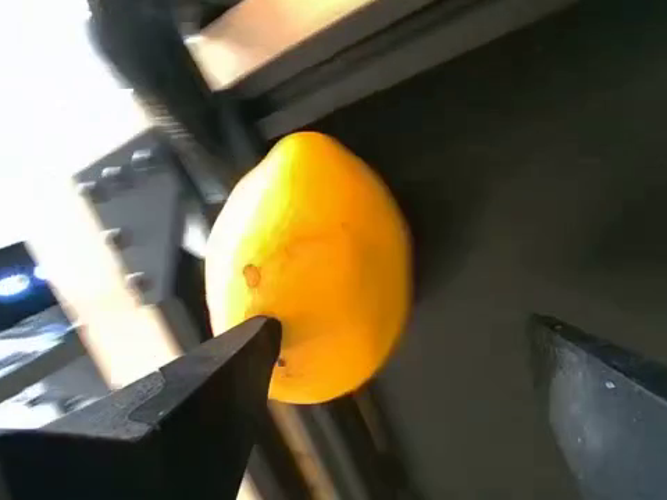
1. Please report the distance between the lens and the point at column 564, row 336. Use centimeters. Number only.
8.7
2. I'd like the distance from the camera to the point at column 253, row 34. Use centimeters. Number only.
13.1
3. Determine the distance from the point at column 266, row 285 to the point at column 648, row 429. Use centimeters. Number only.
8.0
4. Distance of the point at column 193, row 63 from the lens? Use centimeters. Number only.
13.2
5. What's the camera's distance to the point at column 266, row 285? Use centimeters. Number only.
10.9
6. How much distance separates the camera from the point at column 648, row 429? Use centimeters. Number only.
6.4
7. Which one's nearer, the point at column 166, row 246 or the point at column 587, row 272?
point at column 587, row 272
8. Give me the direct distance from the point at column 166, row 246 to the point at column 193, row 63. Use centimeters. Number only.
6.7
